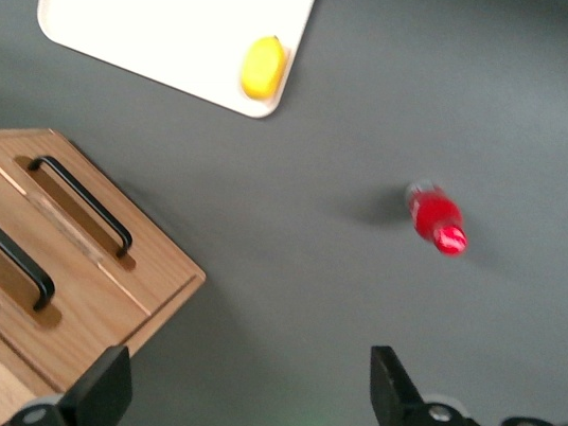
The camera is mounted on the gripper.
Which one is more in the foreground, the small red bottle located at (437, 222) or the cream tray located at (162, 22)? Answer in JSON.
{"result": "small red bottle"}

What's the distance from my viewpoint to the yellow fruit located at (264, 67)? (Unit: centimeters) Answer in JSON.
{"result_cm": 51.6}

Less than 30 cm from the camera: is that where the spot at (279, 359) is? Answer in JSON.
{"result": false}

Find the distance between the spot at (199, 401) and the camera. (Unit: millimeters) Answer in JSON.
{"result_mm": 722}

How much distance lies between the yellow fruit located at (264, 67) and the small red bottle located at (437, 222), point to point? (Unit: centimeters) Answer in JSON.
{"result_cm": 28.2}

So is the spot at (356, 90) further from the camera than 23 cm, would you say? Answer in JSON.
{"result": true}

